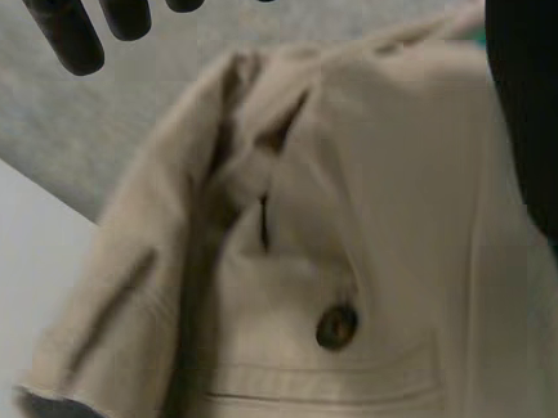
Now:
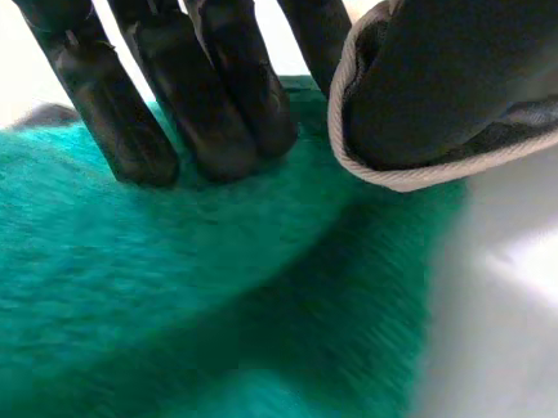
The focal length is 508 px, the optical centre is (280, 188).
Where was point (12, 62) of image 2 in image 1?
out of view
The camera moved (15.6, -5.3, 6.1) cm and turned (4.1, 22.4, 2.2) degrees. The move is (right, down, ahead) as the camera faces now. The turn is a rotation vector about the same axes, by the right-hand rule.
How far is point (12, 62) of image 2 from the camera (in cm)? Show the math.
In image 1: out of view, so can't triangulate
Estimated depth ≈ 52.1 cm
